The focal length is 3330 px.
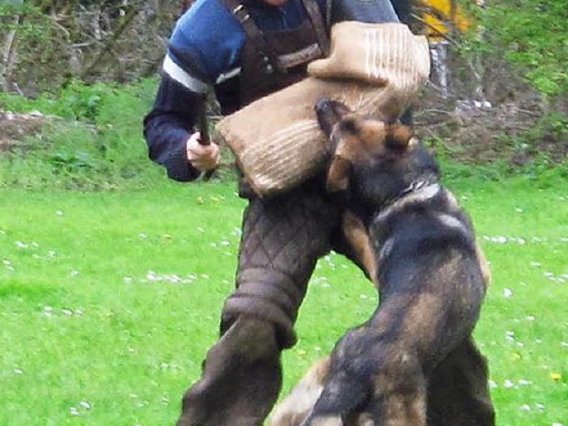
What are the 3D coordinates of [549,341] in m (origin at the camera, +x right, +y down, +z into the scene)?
(1.45, 0.71, 18.25)

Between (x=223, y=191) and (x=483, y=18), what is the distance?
15.1 ft

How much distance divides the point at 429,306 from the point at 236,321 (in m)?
1.06

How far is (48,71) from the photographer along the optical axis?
128 ft

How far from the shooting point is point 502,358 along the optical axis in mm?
17324

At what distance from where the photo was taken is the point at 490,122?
119ft

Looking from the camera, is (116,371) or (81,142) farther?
(81,142)

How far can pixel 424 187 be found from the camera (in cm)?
1086

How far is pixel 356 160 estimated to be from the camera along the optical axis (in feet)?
35.4

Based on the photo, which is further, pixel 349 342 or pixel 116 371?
pixel 116 371

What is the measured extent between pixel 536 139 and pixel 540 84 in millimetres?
2131

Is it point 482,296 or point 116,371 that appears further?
point 116,371

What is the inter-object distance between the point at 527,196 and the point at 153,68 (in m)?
8.61

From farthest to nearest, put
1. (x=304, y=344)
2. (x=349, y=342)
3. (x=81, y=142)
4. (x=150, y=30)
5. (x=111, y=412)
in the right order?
(x=150, y=30) > (x=81, y=142) > (x=304, y=344) > (x=111, y=412) > (x=349, y=342)

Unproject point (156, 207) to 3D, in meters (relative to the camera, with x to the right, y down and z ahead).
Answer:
(-1.13, -0.05, 29.49)

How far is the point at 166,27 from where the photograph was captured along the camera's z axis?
131 feet

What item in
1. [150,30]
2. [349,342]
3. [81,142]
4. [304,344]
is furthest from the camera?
[150,30]

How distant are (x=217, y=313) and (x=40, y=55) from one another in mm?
19626

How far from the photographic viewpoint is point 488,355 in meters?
17.5

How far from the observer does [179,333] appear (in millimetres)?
18311

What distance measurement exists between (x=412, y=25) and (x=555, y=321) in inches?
663

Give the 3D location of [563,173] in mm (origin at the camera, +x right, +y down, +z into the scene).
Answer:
(2875, -411, 34240)

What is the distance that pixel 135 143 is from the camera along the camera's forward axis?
110ft
